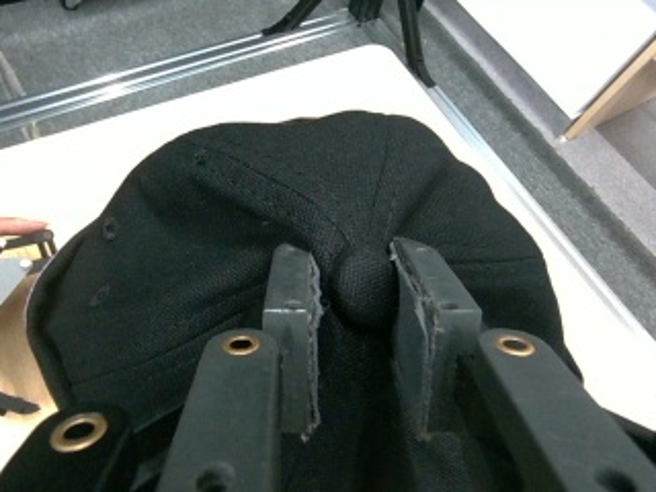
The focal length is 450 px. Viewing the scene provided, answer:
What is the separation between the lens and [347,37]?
146.1 cm

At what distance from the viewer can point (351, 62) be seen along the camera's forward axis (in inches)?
22.37

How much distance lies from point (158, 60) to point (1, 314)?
1.151 meters

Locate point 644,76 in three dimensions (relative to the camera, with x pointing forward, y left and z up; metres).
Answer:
(1.288, -0.902, 0.483)

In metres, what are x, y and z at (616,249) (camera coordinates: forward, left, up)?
(1.286, -0.819, -0.009)

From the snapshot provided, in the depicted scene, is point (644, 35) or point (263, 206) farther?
point (644, 35)

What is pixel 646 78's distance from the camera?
4.355 feet

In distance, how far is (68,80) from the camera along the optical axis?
122.8 cm

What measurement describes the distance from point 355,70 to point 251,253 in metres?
0.499

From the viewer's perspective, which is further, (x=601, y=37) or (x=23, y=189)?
(x=601, y=37)

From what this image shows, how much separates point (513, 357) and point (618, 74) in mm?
1468

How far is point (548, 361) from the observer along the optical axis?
68mm

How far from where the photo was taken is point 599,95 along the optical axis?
1.294 metres

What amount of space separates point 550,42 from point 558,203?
484mm

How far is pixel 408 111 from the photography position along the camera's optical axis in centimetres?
54.9

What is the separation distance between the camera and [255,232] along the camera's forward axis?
120mm

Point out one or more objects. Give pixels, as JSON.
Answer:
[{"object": "black cap", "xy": [220, 247]}]

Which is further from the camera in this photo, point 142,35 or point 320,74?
point 142,35
